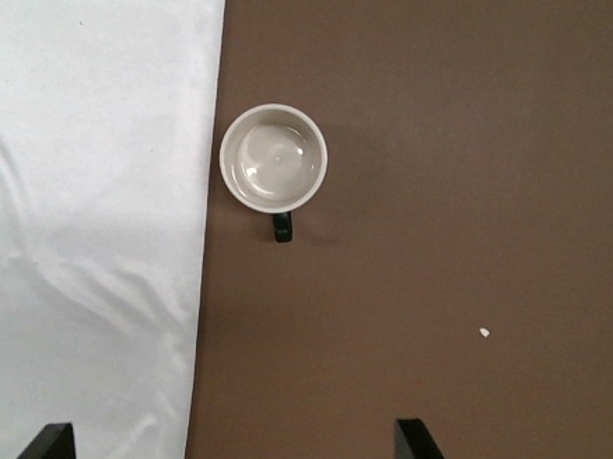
Question: What's the along-axis gap between the gripper tips and the mug? Roughly is fine.
Answer: 404 mm

Question: State the lateral offset of the mug with respect to the gripper tips. Roughly is fine.
Answer: right 16 mm

Question: Up or down, and how much, to bring the fingers in line with the mug in the wrist camera picture? Roughly is fine.
Answer: up 94 mm

